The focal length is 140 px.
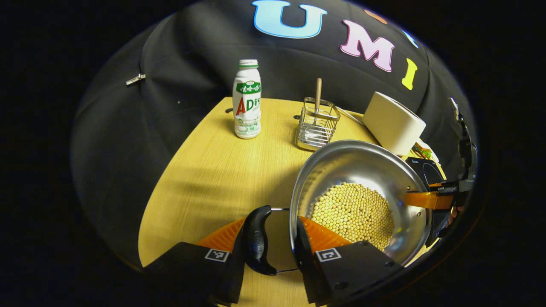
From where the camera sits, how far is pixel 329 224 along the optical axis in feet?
0.547

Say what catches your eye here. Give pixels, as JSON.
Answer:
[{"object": "small metal clip", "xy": [135, 79]}]

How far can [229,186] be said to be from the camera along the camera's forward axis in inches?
8.34

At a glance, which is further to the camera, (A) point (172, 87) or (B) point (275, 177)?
(A) point (172, 87)

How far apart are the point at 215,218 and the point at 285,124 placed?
1.045 ft

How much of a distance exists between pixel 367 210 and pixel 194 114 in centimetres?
73.2

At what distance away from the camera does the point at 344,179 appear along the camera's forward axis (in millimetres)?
226

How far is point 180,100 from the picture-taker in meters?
0.461

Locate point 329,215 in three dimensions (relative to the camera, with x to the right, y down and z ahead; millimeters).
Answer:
(80, 101, 177)

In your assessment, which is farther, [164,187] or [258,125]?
[258,125]

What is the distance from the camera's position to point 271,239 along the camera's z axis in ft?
0.499

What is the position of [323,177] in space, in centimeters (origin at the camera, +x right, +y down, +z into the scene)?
(7.5, 3.8, 20.7)

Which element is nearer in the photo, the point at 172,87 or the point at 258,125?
the point at 258,125

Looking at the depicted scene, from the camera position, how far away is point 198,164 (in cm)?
23.2

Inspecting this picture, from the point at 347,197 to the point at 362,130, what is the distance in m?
0.368

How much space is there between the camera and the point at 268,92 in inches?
22.13

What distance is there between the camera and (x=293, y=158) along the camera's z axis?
281mm

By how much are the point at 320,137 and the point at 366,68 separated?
59.2cm
